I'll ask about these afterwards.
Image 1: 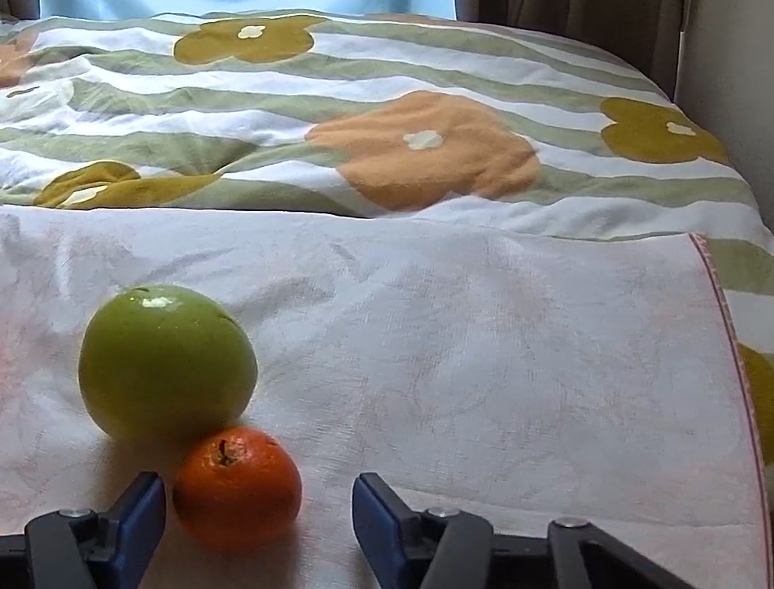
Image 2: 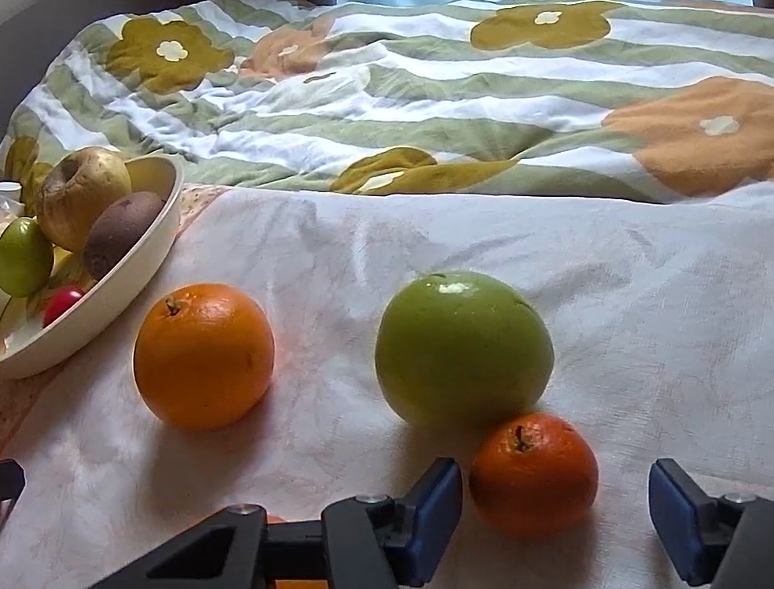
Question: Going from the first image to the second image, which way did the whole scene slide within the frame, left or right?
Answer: right

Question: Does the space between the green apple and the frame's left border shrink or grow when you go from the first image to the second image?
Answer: grow

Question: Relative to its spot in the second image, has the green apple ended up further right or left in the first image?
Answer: left

